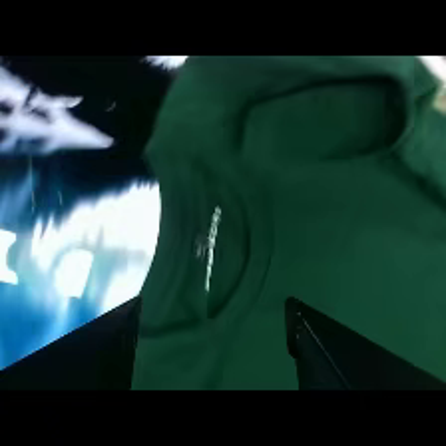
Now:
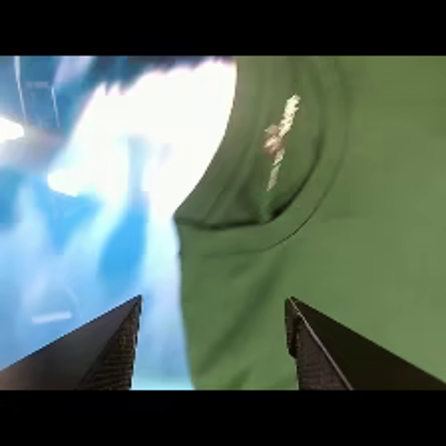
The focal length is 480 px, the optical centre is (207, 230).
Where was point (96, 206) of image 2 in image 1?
[52, 318]
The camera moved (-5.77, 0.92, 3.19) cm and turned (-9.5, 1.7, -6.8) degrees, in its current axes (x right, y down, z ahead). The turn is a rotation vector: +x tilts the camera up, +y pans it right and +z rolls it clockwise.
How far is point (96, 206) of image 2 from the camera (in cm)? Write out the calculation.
Same point in image 1: (52, 318)
Lens distortion: small
With the camera's turn undone = (52, 318) rotated by (9.5, -1.7, 6.8) degrees = (34, 218)
Disparity in x = 34 - 96 = -62 px
Pixels from centre = 34 - 207 = -173 px
Depth = (focal length * move right - pixels from centre * move ahead) / disparity = (480 * (-5.77) - (-173) * 3.19) / (-62) = (-2769.6 - (-551.87)) / (-62) = -2217.73 / (-62) = 35.8 cm
